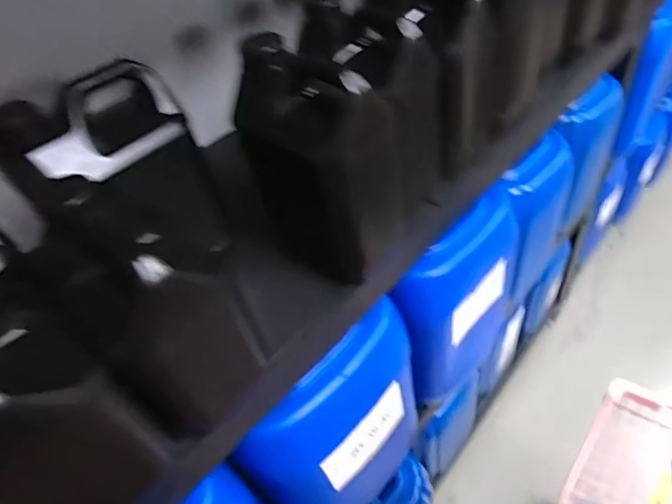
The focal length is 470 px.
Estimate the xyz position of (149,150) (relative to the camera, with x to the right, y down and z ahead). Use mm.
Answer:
(-166, -92, 449)

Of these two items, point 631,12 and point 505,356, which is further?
point 505,356

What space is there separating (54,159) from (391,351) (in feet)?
1.350

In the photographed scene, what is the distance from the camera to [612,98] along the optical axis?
0.941 meters

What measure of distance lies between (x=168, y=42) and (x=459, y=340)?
2.068 ft

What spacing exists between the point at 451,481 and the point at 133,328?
122.1 cm

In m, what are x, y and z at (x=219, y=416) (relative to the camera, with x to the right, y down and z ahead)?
(-0.101, 0.146, 0.437)

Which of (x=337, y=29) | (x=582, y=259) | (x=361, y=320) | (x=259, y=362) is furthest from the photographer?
(x=582, y=259)

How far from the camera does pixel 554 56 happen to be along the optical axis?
0.719 meters

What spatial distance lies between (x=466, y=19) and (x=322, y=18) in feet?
0.497

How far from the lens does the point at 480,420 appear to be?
136.2 centimetres

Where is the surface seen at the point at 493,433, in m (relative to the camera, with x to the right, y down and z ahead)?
(0.443, 0.510, 1.294)

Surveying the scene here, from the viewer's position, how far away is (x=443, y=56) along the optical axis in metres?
0.488

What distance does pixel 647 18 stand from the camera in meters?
0.944

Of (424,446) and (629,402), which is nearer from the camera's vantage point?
(629,402)

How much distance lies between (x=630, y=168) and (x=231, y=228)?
1.430m

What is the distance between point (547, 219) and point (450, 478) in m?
0.808

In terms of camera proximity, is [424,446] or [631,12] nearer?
[631,12]

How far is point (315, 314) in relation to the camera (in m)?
0.509

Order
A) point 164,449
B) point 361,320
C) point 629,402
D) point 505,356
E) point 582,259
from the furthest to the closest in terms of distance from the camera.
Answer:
point 582,259 > point 505,356 > point 629,402 > point 361,320 > point 164,449

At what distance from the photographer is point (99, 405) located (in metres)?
0.338

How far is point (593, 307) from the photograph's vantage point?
5.384ft

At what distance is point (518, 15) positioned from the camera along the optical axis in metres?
0.552
